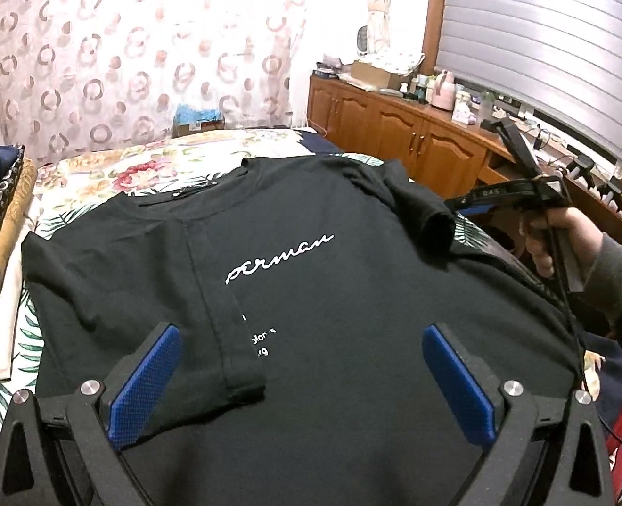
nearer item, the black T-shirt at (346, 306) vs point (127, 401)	Point (127, 401).
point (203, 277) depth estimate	9 inches.
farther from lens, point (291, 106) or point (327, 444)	Point (291, 106).
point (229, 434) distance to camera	6 inches.
